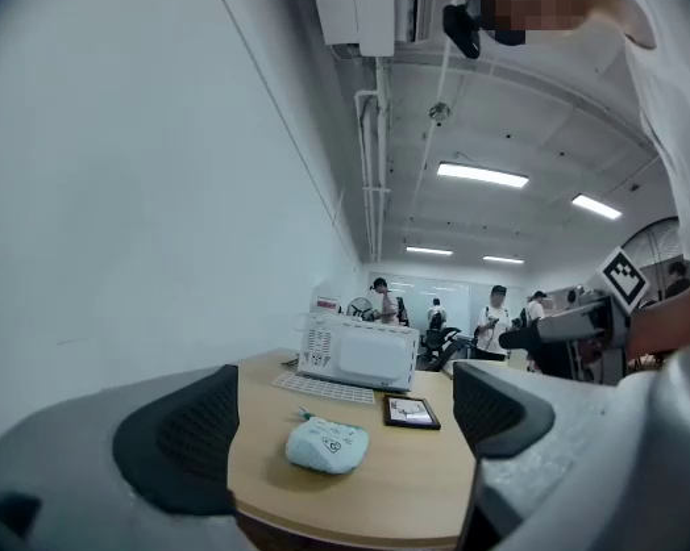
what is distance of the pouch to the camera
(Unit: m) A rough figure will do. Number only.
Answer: 0.3
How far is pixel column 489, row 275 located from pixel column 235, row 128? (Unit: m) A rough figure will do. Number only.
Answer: 6.5
